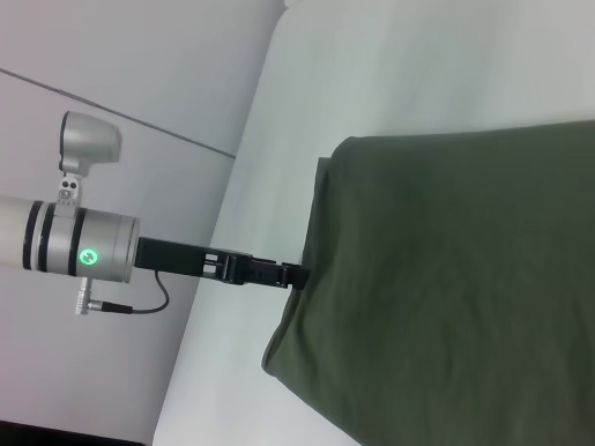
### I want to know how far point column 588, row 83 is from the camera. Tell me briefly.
From the lens, point column 588, row 83 is about 0.392 m away.

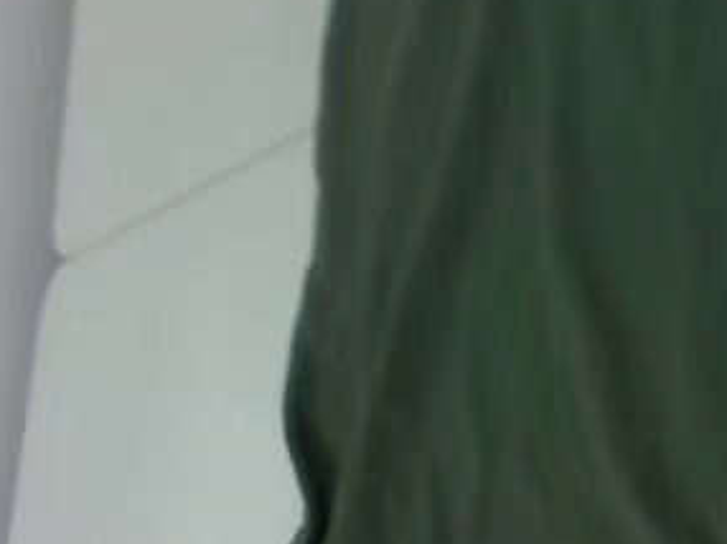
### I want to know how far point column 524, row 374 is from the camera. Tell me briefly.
From the lens, point column 524, row 374 is about 0.490 m away.

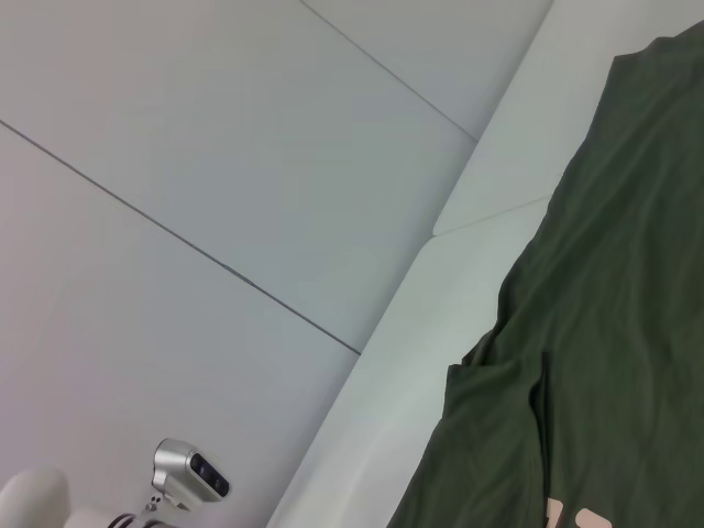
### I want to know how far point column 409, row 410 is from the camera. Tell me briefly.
From the lens, point column 409, row 410 is about 0.708 m away.

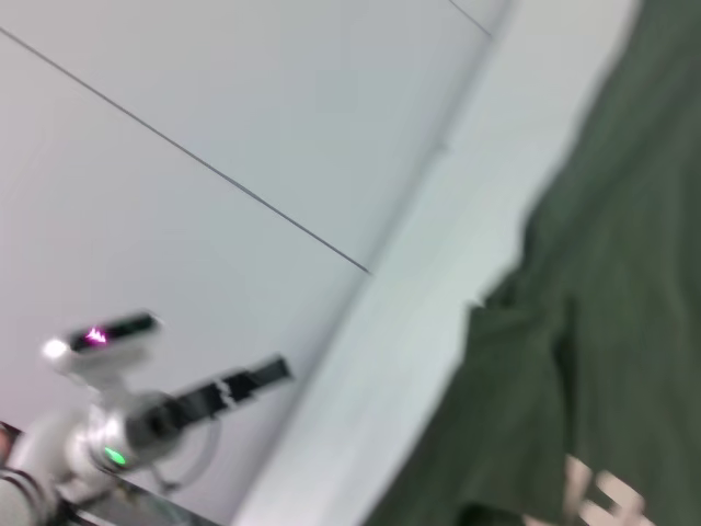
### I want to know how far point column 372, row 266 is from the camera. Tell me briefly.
From the lens, point column 372, row 266 is about 0.942 m away.

